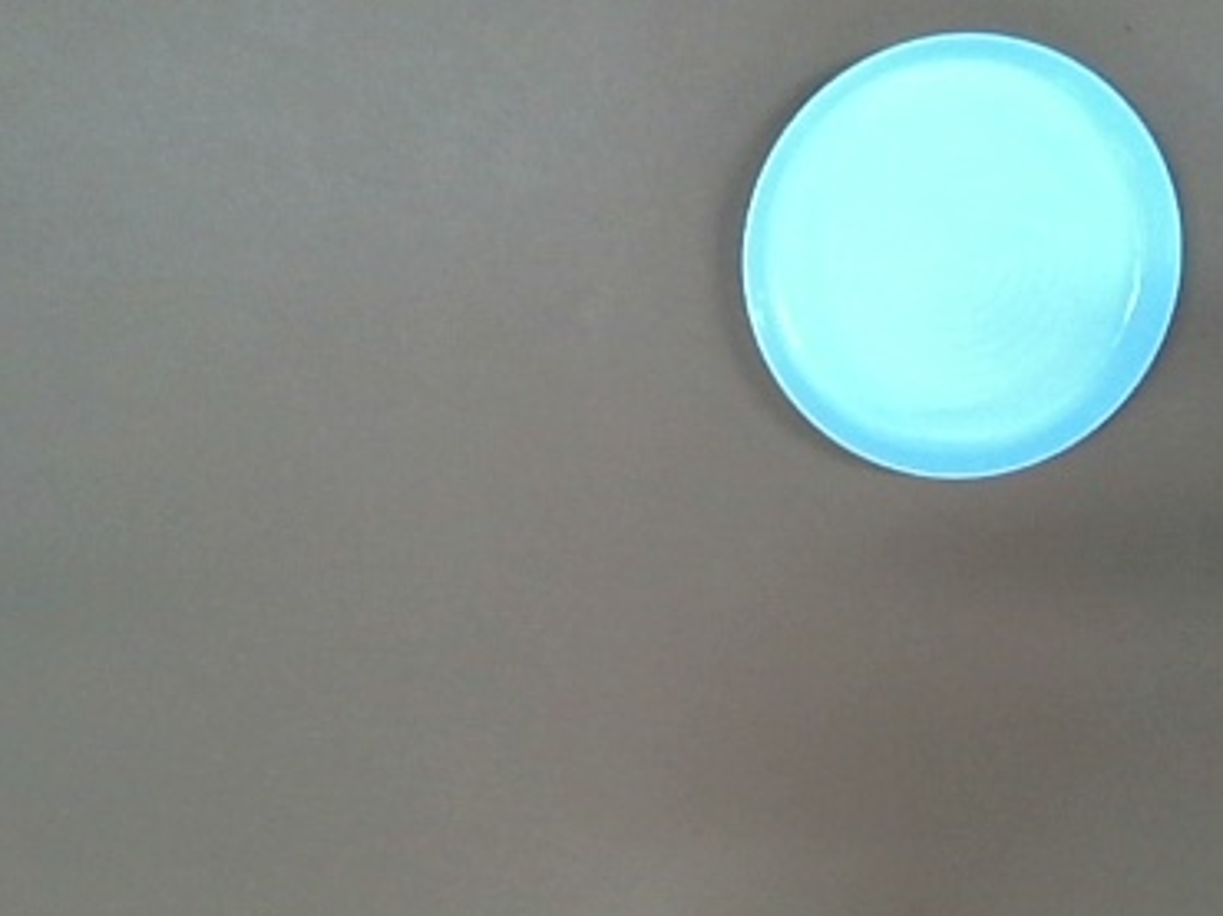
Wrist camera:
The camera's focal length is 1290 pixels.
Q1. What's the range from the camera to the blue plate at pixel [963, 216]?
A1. 55.4 centimeters

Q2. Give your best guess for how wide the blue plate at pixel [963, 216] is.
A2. 18.5 centimeters

